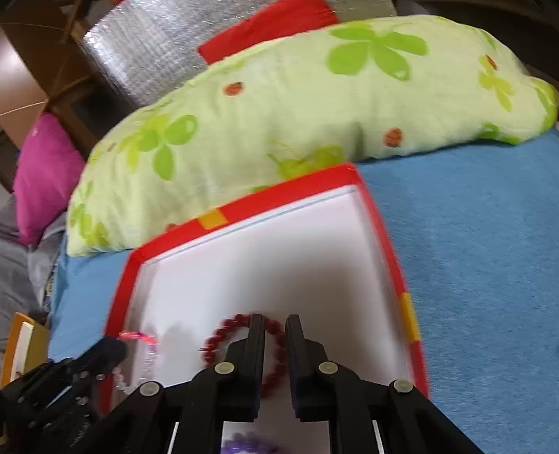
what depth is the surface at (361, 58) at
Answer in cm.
16.0 centimeters or so.

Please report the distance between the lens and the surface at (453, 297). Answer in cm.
That's 11.8 centimeters.

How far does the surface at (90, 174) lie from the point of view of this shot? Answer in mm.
Approximately 310 millimeters.

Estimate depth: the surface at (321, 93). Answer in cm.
Approximately 17.3 centimeters.

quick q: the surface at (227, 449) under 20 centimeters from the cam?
Yes.

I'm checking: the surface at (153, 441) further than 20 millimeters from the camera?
Yes.

